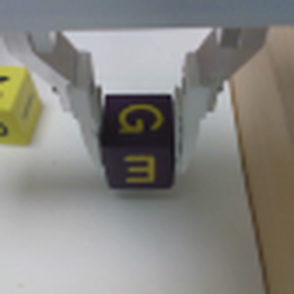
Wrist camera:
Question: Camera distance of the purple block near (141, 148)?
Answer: Approximately 18.3 cm.

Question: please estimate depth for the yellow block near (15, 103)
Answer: Estimated at 20.9 cm.

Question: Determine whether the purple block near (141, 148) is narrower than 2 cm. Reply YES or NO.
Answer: NO

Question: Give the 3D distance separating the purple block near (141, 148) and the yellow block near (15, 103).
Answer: I get 8.0 cm.

